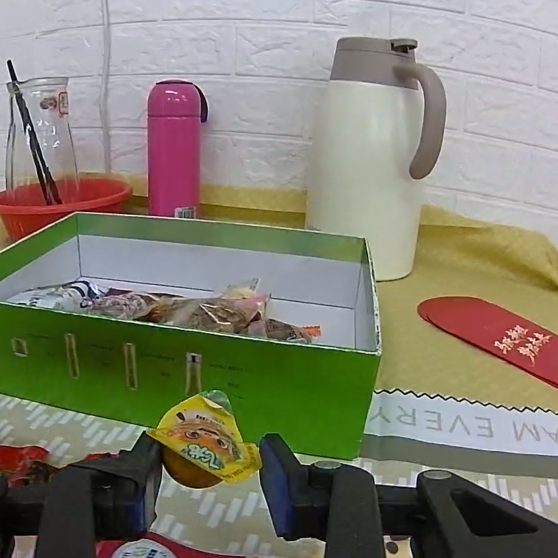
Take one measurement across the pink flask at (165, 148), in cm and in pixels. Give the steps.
Real size ≈ 6.2 cm
Opposite edges: (147, 148), (199, 149)
Size in pixels = √((199 - 147)² + (149 - 148)²) = 52 px
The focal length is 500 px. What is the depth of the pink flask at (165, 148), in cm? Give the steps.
Distance = focal length × real size / size in pixels = 500 × 6.2 / 52 = 59.6 cm
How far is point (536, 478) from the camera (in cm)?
24.3
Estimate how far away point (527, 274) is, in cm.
53.8
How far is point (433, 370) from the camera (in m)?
0.356
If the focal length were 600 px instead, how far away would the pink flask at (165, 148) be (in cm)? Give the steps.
Distance = focal length × real size / size in pixels = 600 × 6.2 / 52 = 71.5 cm
